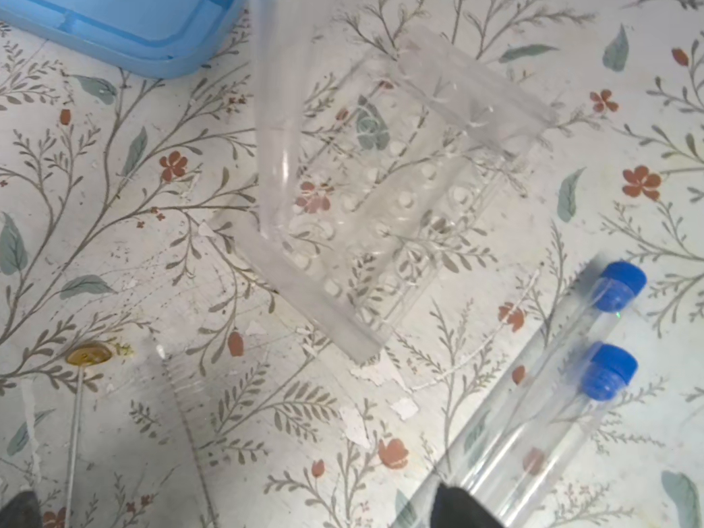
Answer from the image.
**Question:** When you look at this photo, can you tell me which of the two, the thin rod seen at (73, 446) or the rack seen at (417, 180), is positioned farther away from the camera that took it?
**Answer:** The rack.

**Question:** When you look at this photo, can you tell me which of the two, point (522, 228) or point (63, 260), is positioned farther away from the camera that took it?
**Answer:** Point (522, 228).

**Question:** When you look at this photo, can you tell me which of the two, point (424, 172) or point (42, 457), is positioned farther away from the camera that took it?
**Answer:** Point (424, 172).

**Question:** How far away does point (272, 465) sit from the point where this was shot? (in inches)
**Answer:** Roughly 8 inches.

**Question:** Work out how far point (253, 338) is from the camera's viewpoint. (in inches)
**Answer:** Roughly 8 inches.

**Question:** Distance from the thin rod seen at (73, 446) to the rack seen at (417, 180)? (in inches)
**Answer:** Roughly 8 inches.

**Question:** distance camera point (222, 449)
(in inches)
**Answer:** Roughly 7 inches.

